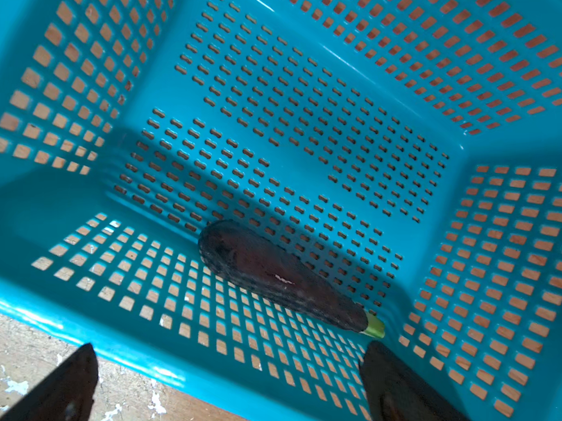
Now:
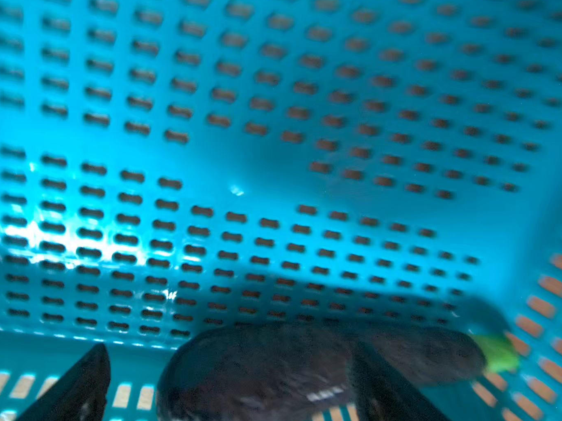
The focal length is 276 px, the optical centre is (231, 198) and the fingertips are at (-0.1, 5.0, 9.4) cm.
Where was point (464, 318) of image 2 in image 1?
[391, 296]
